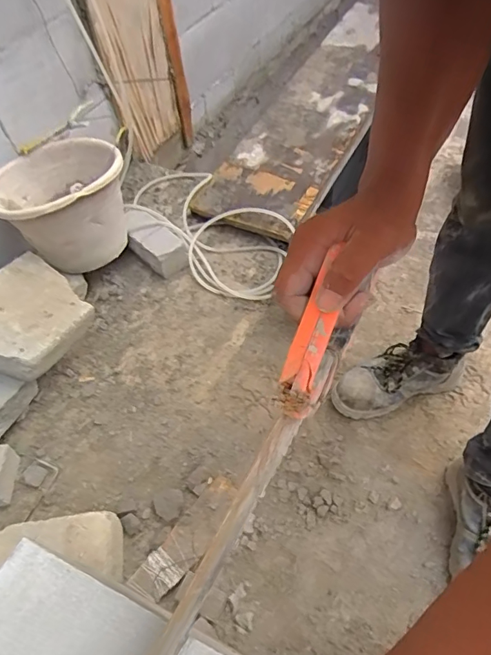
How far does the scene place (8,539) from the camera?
2.427 ft

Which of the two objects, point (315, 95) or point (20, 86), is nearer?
point (20, 86)

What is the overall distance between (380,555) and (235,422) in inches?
14.57

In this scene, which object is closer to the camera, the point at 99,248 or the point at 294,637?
the point at 294,637

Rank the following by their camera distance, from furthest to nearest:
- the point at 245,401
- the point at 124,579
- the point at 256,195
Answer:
1. the point at 256,195
2. the point at 245,401
3. the point at 124,579

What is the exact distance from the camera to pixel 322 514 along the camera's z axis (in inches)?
30.96

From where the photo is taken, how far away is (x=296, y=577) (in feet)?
2.387

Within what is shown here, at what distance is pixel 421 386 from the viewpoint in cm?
87.2

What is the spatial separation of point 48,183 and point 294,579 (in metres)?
1.050

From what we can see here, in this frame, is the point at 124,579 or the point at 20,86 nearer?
the point at 124,579

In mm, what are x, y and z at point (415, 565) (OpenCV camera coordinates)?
(294, 411, 739)

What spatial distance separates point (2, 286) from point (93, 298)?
242 millimetres

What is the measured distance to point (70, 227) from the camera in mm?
1009

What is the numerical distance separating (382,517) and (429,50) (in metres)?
0.700

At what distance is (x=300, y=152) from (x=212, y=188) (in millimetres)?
285

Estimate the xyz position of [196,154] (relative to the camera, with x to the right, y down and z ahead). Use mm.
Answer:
(-186, -650, 1807)

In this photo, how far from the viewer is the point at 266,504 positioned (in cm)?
79.7

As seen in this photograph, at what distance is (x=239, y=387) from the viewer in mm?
980

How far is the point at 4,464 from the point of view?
867mm

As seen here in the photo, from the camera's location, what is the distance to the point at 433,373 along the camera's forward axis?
2.789 ft

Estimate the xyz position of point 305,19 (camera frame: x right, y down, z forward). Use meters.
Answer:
(0.292, -1.479, 2.352)

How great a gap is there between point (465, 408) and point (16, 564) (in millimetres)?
872

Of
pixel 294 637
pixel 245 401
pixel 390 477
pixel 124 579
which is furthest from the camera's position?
pixel 245 401
